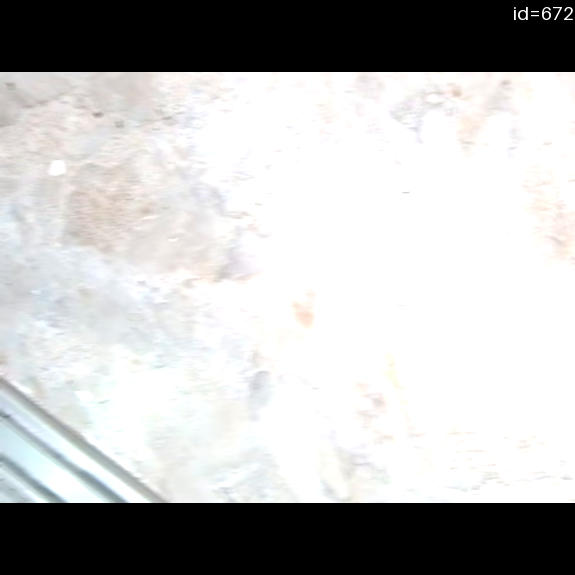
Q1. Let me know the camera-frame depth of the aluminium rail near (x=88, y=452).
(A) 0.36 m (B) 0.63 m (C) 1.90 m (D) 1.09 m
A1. (A) 0.36 m

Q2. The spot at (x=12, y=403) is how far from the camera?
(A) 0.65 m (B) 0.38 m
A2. (B) 0.38 m

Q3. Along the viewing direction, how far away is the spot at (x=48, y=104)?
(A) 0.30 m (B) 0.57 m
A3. (A) 0.30 m

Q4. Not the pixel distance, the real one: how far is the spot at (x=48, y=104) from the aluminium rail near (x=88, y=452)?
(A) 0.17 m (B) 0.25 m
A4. (A) 0.17 m

